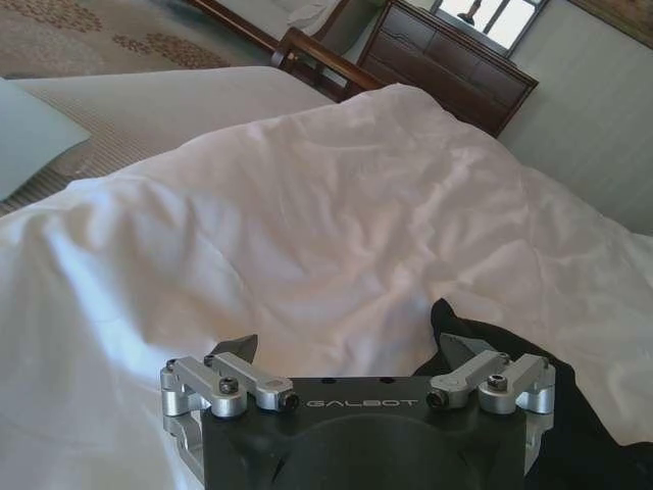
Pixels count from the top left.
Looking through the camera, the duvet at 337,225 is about 45.0 centimetres away.
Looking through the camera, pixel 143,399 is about 21.8 centimetres away.
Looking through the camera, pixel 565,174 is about 310.7 centimetres away.
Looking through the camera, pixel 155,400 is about 22.1 centimetres away.
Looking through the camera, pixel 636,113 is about 281.7 centimetres away.
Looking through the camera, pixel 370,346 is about 33.1 centimetres away.
